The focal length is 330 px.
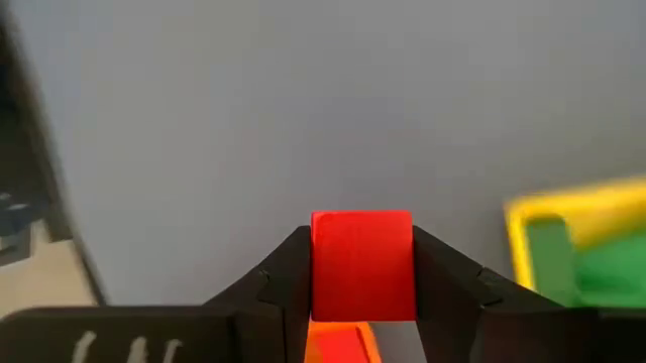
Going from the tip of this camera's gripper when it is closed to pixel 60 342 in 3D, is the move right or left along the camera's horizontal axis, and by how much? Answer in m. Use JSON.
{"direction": "left", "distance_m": 0.040}

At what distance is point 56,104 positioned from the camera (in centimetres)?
24.8

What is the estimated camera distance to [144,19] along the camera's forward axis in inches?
8.91

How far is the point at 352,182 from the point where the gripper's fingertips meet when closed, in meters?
0.108

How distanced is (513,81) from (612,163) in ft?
0.241

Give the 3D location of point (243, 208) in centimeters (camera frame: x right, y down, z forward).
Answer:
(-5.8, 1.8, 23.2)

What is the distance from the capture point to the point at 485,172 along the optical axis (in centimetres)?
19.9

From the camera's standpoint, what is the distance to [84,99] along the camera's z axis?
243 millimetres

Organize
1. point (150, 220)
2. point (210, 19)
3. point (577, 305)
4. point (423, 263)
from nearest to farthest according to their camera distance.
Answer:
1. point (423, 263)
2. point (577, 305)
3. point (210, 19)
4. point (150, 220)

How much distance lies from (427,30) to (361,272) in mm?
163

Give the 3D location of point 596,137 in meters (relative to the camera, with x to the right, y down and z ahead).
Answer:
(0.156, -0.026, 0.185)

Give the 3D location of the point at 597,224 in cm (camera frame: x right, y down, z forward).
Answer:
(15.2, 2.3, 18.0)

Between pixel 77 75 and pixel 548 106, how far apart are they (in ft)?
1.057

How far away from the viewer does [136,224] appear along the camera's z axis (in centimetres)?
25.0

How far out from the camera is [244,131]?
224 mm

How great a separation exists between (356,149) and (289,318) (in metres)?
0.156

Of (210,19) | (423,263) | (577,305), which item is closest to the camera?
(423,263)

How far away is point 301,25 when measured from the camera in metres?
0.208

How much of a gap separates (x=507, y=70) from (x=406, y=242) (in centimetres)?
15.3

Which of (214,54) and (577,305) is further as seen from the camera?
(214,54)

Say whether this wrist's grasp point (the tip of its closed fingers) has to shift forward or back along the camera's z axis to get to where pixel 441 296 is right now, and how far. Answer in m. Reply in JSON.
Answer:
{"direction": "back", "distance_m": 0.035}

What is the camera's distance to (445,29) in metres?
0.193

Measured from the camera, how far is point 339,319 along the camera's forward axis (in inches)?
3.55

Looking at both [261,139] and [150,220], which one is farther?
[150,220]

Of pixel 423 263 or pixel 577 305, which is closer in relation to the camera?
pixel 423 263

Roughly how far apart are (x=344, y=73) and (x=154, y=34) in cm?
13.7

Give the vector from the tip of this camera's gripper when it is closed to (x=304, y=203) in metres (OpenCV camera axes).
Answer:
(-0.025, -0.005, 0.114)
